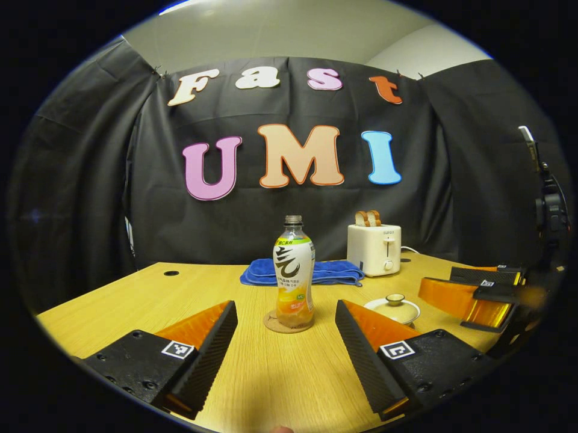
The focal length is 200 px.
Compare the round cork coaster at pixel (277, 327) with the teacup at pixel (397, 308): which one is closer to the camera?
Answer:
The teacup
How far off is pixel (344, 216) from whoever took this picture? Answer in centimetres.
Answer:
78.4 cm
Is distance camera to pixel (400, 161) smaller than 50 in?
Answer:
Yes
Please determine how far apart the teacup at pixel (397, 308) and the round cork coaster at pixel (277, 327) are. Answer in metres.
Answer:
0.190 m
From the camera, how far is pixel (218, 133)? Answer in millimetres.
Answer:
776 mm
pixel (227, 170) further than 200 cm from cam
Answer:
No
